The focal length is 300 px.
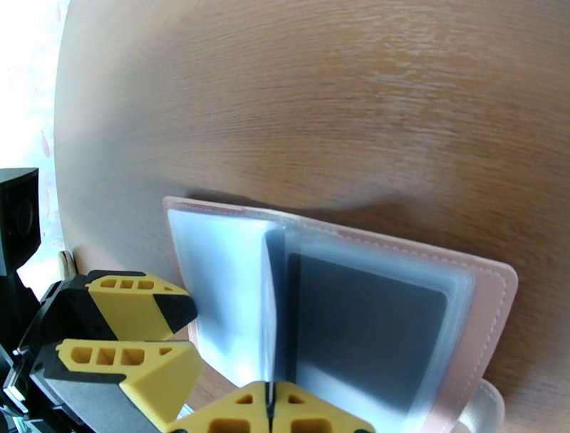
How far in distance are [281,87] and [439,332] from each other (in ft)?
0.32

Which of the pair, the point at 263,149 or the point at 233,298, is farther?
the point at 233,298

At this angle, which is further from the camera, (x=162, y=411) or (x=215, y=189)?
(x=215, y=189)

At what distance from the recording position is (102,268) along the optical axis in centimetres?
29.2

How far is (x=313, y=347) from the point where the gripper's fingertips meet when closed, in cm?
2.4

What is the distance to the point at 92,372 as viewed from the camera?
83 mm

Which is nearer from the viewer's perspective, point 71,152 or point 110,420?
point 110,420

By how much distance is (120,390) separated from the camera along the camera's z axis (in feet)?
0.27

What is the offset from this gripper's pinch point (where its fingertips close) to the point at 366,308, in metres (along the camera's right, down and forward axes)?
(0.026, -0.026, 0.002)

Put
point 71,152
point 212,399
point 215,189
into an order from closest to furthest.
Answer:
point 215,189, point 212,399, point 71,152

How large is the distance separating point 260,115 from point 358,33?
0.05 metres

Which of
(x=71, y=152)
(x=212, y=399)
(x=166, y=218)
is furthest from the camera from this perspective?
(x=71, y=152)

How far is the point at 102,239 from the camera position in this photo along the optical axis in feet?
0.87

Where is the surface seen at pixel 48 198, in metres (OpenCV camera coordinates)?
(-0.473, -0.078, 0.467)

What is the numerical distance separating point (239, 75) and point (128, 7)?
0.16 m

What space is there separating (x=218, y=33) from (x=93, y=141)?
0.647ft

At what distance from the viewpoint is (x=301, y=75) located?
9.1cm

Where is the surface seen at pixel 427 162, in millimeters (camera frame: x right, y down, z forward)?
(41, -20, 74)

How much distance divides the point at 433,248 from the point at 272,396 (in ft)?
0.20

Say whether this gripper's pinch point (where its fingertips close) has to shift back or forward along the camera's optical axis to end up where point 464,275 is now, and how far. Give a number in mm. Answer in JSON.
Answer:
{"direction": "back", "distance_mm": 20}

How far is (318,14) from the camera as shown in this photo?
79mm

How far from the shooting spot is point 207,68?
11.7 centimetres

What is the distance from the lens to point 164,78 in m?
0.14

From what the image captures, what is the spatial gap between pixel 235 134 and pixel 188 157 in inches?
1.39

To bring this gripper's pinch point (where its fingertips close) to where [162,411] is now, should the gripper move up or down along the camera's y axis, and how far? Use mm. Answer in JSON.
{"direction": "down", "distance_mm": 18}

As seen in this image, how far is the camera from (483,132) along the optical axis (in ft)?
0.20

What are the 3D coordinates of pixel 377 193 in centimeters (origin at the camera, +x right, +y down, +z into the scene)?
(2.9, -1.3, 8.6)
